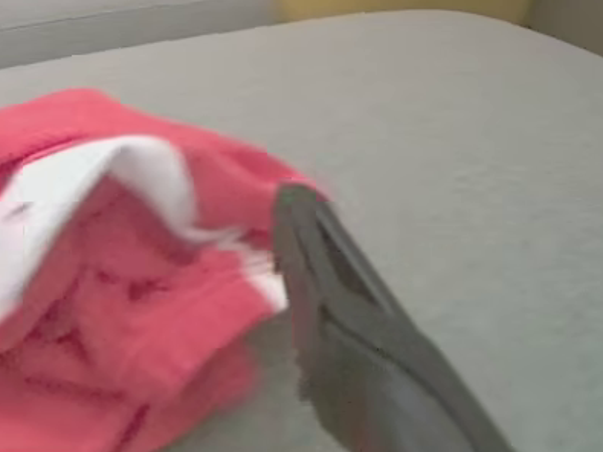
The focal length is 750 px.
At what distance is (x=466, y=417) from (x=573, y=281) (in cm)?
28.3

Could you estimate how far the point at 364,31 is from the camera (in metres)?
0.567

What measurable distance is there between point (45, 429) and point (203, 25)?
1.743 feet

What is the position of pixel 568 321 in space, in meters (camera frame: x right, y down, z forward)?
(0.099, 0.035, 0.321)

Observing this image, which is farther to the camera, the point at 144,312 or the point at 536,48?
the point at 536,48

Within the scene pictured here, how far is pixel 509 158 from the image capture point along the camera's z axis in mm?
421

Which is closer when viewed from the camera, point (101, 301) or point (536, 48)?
point (101, 301)

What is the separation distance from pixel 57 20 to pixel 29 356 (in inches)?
16.86

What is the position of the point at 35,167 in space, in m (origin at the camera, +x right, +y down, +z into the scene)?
(-0.070, -0.015, 0.189)

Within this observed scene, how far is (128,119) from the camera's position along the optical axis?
0.766ft

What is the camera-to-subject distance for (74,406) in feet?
0.692

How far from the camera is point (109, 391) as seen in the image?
21.5 cm

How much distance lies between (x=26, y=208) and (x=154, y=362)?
5.2 centimetres

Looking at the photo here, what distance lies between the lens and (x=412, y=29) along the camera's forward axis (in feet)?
1.921

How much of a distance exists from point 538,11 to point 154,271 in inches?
33.54

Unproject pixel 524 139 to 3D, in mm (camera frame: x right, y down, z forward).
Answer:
(119, -49, 445)

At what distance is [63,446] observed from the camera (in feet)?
0.654

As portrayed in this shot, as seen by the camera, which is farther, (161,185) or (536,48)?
(536,48)

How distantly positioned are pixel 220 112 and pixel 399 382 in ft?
1.069

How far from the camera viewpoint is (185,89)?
0.414m

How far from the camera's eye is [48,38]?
56.3 centimetres
